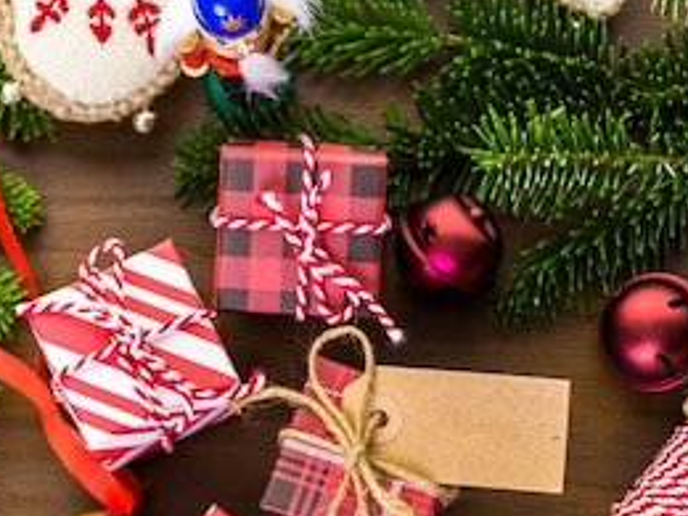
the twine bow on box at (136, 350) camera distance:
0.703 m
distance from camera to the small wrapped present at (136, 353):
0.703 m
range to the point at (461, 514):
0.735 m
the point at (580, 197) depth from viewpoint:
0.695 m
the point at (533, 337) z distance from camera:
0.734 m
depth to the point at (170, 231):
0.740 m
